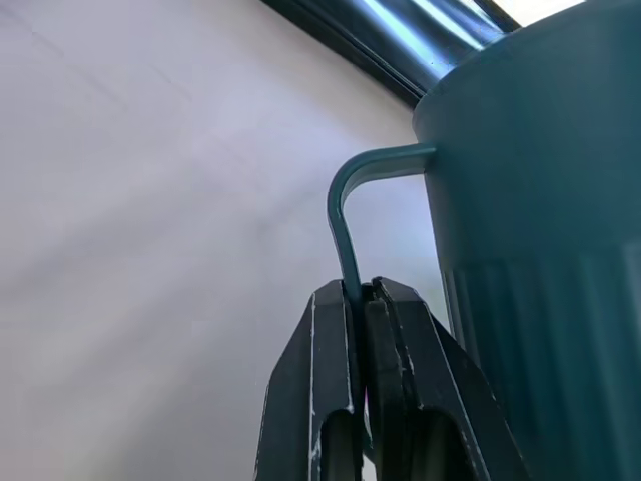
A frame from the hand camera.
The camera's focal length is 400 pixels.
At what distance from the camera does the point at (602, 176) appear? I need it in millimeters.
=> approx. 76 millimeters
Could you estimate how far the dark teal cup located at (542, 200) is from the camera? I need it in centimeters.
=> approx. 8.0 centimeters
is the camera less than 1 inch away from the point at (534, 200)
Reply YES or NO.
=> NO
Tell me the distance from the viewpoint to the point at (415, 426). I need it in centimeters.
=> approx. 6.1 centimeters
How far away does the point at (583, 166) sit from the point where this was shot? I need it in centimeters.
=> approx. 7.7 centimeters
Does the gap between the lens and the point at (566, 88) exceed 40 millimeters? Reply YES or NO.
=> YES
